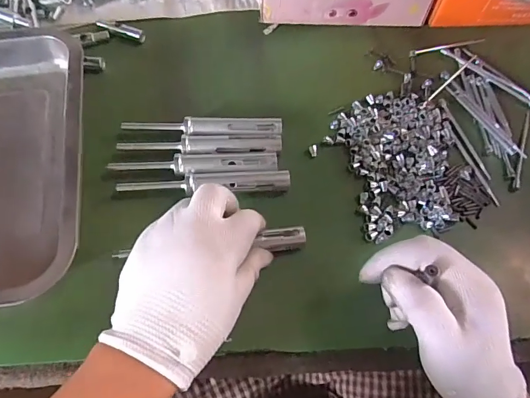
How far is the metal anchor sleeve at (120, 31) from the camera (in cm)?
41.6
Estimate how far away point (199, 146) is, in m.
0.352
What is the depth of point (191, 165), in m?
0.343
